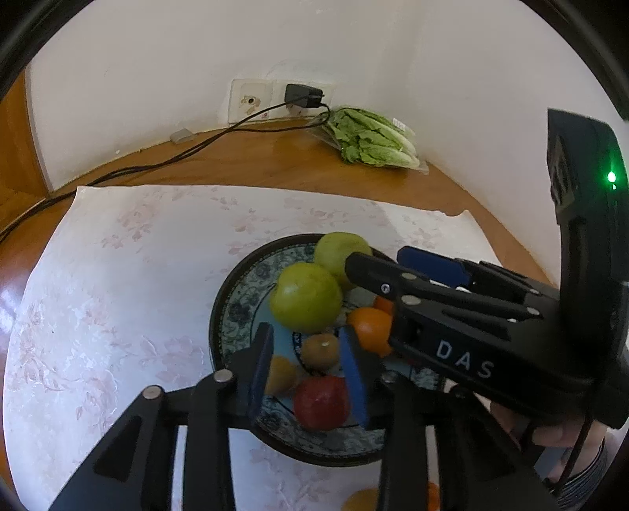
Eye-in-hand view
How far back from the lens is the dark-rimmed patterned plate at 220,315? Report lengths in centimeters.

approx. 14.0 cm

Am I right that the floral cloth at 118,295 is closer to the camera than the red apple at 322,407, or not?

no

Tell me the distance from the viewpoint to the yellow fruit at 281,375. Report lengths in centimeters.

approx. 12.2 cm

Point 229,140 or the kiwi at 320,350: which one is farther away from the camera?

point 229,140

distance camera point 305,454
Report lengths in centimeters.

approx. 10.0 cm

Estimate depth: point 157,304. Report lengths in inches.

approx. 5.8 in

